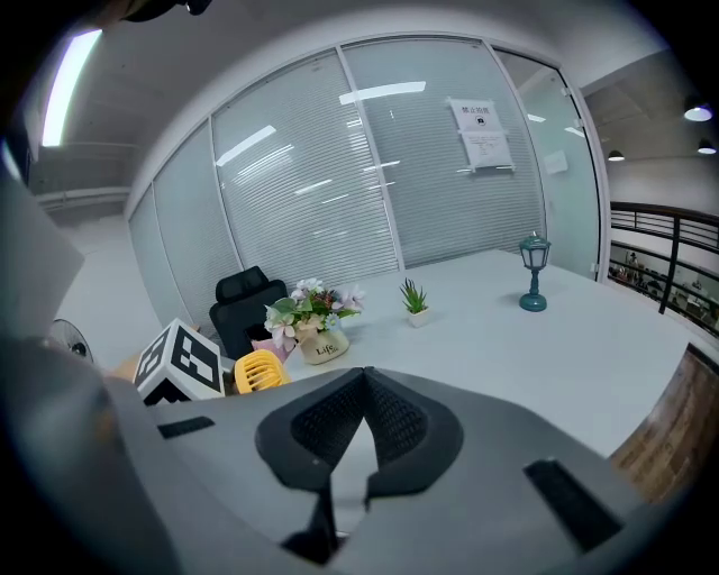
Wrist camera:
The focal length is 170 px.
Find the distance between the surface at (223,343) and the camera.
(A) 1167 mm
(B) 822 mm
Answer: B
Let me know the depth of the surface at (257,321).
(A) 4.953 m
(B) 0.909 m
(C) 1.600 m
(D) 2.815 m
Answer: B
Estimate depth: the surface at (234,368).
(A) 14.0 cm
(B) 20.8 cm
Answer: A
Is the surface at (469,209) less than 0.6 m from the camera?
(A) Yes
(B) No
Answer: B
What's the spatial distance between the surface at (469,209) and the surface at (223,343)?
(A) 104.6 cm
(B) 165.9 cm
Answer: B
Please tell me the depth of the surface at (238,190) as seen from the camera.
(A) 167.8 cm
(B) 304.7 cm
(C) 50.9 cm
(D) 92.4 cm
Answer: D
